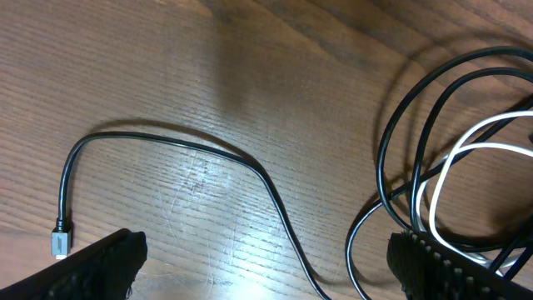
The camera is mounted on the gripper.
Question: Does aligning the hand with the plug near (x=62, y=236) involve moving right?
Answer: no

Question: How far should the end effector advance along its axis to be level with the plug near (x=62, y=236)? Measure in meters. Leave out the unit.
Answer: 0.076

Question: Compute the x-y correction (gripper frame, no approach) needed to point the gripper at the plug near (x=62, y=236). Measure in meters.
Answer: left: 0.150; down: 0.069

